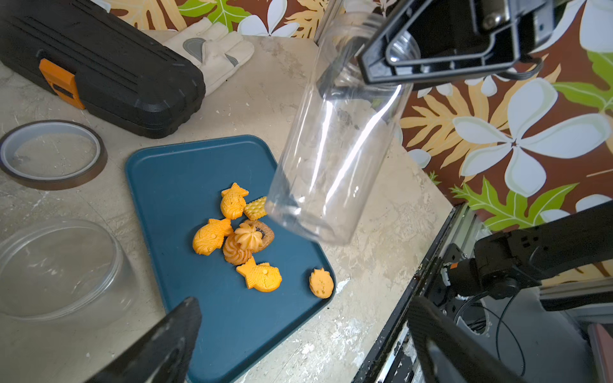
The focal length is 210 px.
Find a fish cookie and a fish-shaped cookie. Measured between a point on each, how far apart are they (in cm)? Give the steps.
Fish cookie: pixel (262, 275), depth ~ 29.3 cm
Fish-shaped cookie: pixel (211, 233), depth ~ 29.1 cm
Offset in the image plane ~ 8.8 cm
Depth offset = 29.3 - 29.1 = 0.2 cm
Total distance = sqrt(offset in the image plane**2 + depth offset**2) = sqrt(8.8**2 + 0.2**2) = 8.8 cm
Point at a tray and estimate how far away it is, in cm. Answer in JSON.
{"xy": [179, 176], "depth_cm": 32.5}
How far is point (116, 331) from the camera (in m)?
0.22
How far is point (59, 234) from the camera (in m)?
0.15
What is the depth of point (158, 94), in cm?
30.1
